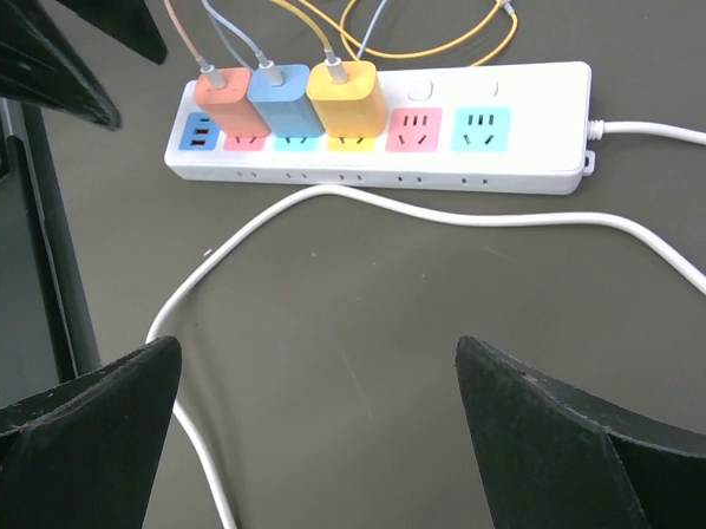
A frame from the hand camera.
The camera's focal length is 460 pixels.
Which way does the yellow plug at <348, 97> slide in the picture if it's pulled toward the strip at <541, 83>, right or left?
right

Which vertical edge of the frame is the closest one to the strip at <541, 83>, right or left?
right

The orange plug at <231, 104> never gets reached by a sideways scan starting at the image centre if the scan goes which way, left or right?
right

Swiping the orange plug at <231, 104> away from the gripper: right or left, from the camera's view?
left

